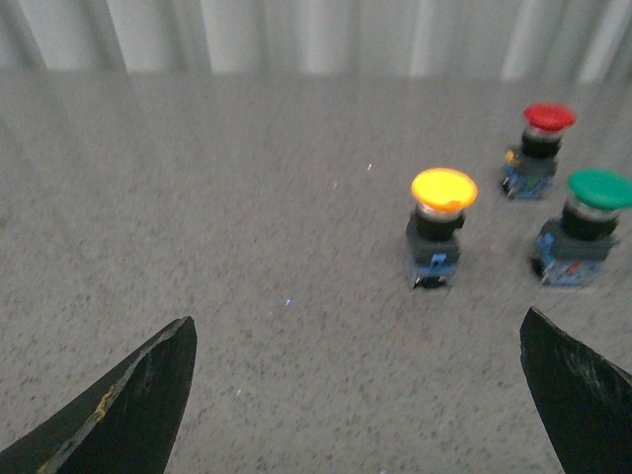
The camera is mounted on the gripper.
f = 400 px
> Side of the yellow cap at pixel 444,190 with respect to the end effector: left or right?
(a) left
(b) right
(b) right
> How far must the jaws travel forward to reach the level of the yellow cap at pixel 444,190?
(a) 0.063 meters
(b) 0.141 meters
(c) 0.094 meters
(b) 0.141 meters
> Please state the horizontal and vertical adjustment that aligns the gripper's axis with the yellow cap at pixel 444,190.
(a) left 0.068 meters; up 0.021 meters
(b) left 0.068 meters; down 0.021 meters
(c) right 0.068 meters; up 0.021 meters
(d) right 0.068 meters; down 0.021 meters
(d) right 0.068 meters; down 0.021 meters
